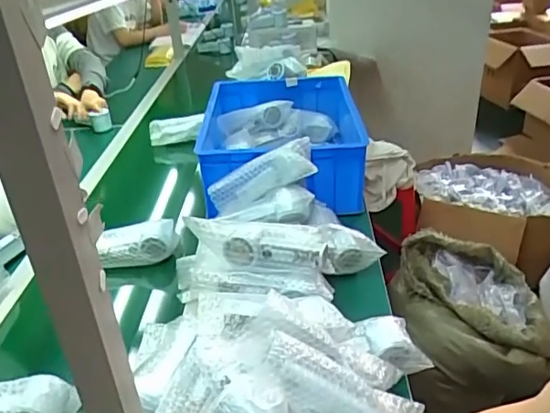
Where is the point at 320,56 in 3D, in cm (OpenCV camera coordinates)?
(15.0, -50.0, 176.2)

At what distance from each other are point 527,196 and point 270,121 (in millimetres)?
983

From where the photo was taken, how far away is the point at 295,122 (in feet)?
4.29

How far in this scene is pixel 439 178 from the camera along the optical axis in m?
1.87

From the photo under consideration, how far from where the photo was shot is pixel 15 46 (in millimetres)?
323

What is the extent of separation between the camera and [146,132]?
140.0 cm

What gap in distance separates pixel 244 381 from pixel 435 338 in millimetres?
805

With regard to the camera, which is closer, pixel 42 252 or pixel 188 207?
pixel 42 252

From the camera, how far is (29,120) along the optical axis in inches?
13.51

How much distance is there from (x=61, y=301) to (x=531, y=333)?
112.8 centimetres

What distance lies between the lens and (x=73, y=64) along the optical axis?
175.3 cm

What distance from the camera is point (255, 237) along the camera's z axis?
2.572ft

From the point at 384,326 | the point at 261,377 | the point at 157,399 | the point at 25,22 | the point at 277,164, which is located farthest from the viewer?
the point at 277,164

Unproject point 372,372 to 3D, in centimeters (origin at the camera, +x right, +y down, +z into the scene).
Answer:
(12.2, 20.7, 66.3)

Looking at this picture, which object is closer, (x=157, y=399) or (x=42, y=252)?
(x=42, y=252)

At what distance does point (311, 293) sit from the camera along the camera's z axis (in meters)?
0.74

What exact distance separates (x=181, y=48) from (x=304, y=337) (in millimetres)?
1868

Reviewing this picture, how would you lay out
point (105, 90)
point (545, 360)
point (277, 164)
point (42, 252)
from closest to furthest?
point (42, 252) < point (277, 164) < point (545, 360) < point (105, 90)

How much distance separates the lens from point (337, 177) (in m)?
1.02

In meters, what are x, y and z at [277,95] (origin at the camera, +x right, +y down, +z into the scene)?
(0.006, -0.272, 1.299)

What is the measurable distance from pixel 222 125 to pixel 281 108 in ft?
0.49

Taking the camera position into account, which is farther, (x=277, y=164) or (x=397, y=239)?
(x=397, y=239)

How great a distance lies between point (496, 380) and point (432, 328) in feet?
0.66
